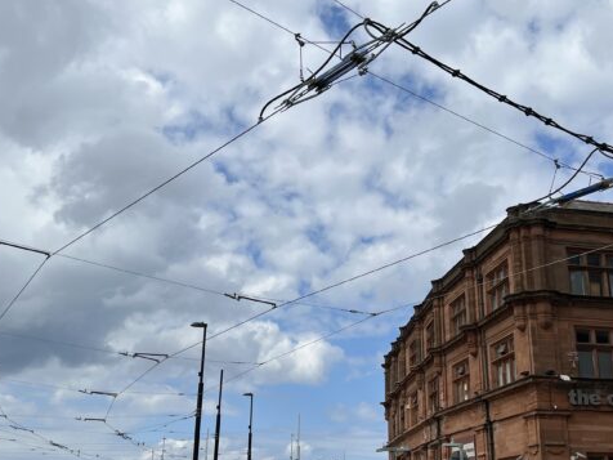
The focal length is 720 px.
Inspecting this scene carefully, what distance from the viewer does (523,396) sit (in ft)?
91.6

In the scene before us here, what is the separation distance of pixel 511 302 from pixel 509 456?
640 cm

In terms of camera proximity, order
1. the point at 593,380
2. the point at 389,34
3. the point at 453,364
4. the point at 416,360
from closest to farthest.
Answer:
the point at 389,34
the point at 593,380
the point at 453,364
the point at 416,360

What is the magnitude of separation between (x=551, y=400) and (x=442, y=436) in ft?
34.3

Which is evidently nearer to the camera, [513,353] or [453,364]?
[513,353]

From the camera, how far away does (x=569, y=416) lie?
1059 inches

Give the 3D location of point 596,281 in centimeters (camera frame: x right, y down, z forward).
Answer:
(1238, 219, 2972)

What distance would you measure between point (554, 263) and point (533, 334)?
9.86ft

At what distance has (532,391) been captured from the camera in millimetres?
27225

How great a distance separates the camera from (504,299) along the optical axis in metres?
29.9

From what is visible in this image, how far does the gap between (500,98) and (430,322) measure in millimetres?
31430

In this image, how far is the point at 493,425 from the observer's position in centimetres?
3053

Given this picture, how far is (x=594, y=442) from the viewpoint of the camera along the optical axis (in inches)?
1055

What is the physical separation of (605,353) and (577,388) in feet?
8.03

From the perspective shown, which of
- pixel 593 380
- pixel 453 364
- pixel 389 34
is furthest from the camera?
pixel 453 364

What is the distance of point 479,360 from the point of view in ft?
107

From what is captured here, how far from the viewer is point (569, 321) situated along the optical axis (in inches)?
1122

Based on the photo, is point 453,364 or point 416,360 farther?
point 416,360

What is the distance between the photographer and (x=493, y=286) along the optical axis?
31.6 meters

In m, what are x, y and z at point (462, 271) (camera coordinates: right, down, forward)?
(7.69, 2.03, 34.83)

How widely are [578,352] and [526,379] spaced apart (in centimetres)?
285

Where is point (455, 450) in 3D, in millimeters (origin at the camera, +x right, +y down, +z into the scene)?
(3692, 5471, 17458)

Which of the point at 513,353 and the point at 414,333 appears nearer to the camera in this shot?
the point at 513,353
